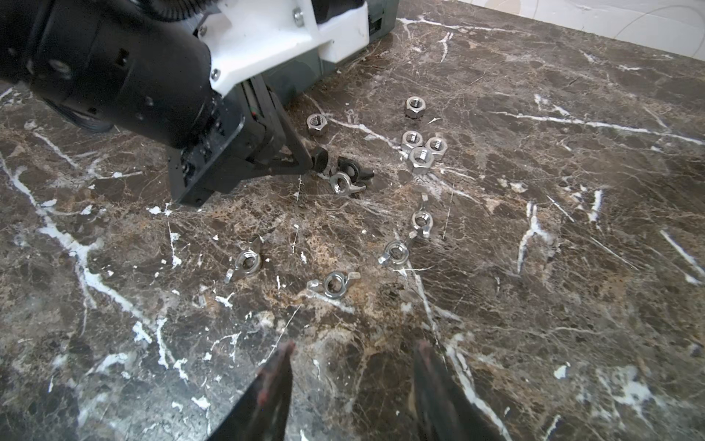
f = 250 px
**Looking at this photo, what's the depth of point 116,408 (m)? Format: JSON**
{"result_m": 0.164}

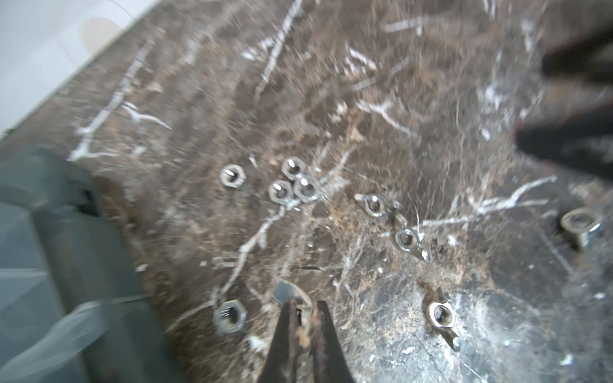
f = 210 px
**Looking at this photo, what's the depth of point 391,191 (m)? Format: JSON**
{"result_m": 0.204}

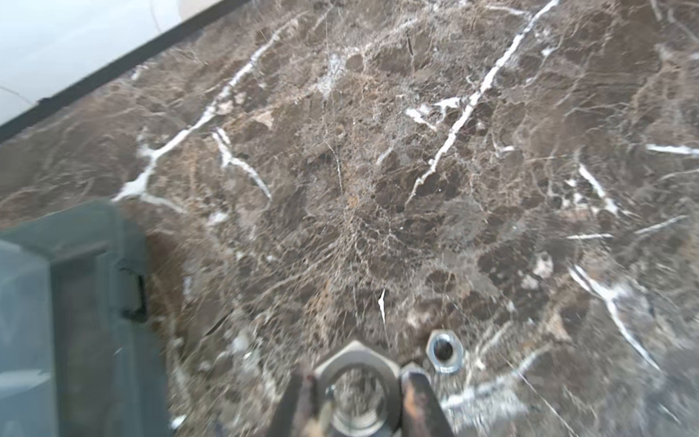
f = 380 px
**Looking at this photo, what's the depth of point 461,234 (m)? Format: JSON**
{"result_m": 0.262}

